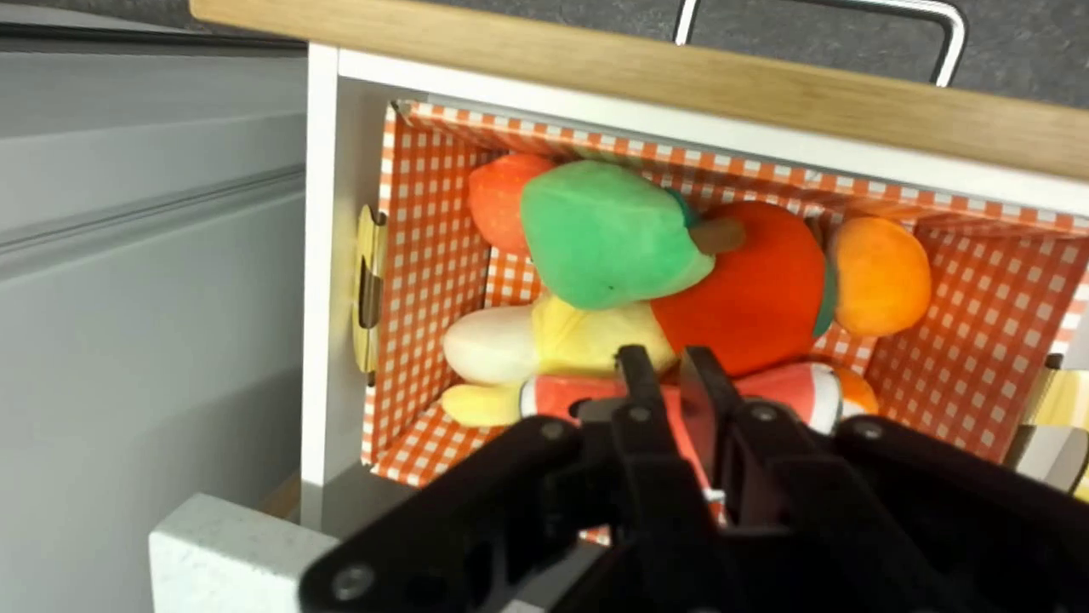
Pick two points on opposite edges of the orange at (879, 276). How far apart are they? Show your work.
Actual size ≈ 4.0 cm
Edge pixels: (837, 277), (931, 275)
Size in the image = sqrt((931 - 837)^2 + (277 - 275)^2) = 94 px
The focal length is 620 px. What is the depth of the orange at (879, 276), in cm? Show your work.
Depth = focal length * actual size / size in the image = 620 * 4.0 / 94 = 26.4 cm
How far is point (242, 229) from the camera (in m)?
0.401
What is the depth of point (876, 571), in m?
0.077
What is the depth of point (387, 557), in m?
0.088
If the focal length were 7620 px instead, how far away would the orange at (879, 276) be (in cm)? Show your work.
Depth = focal length * actual size / size in the image = 7620 * 4.0 / 94 = 324.3 cm
